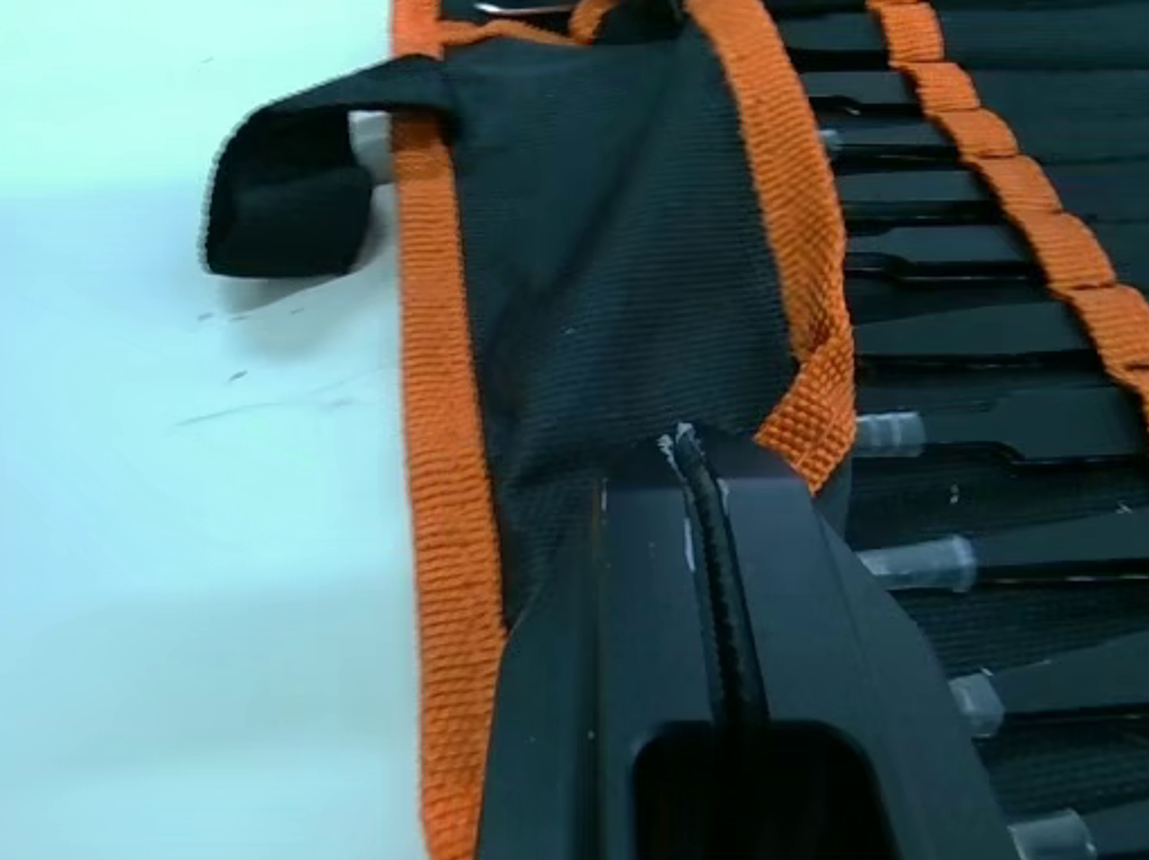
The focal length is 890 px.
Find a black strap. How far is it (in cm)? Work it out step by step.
Pixel: (300, 169)
Edge pixels: (250, 115), (370, 195)
Apparent size = √((370 − 250)² + (195 − 115)²) = 144 px
Physical size ≈ 2.0 cm
Distance = focal length × physical size / apparent size = 890 × 2.0 / 144 = 12.4 cm
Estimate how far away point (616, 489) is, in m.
0.081
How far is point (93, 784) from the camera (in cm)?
8.5
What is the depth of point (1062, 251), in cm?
13.5
